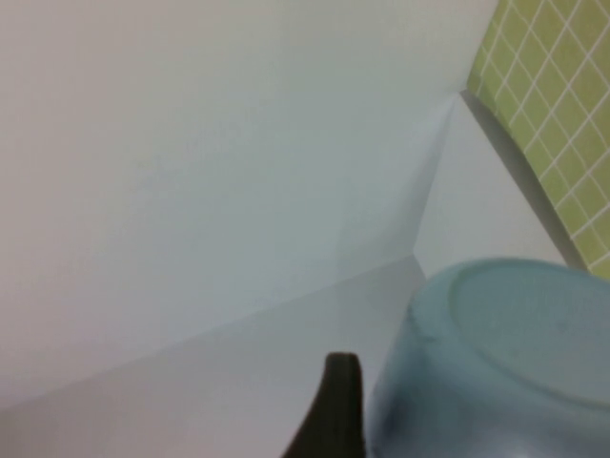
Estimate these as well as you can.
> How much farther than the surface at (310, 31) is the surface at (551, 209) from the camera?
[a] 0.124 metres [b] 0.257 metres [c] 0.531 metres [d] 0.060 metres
[a]
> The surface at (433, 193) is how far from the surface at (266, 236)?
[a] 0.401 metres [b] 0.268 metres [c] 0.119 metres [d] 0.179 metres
[b]
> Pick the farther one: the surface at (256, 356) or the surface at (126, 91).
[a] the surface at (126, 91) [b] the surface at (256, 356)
[b]
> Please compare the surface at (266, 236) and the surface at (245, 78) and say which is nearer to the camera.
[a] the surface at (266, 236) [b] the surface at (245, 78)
[b]
